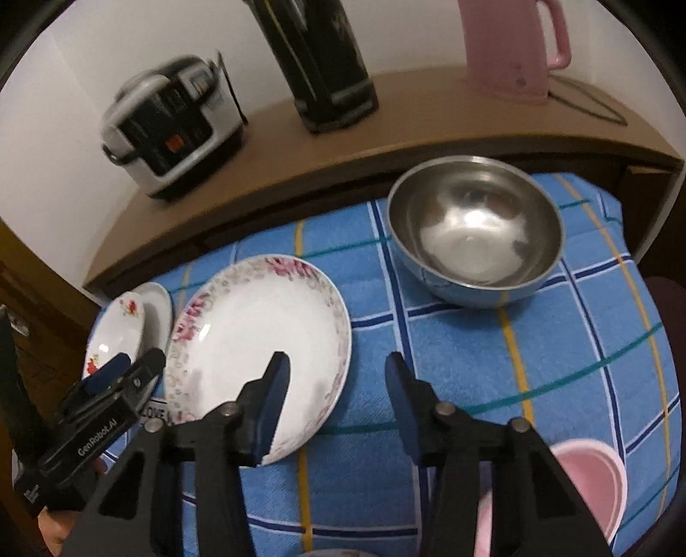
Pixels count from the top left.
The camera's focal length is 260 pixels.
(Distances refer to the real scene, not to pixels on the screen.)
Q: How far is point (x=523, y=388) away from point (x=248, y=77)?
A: About 704 millimeters, straight-line.
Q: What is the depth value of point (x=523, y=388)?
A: 132 millimeters from the camera.
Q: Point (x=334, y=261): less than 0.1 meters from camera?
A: no
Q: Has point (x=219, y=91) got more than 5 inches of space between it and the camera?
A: yes
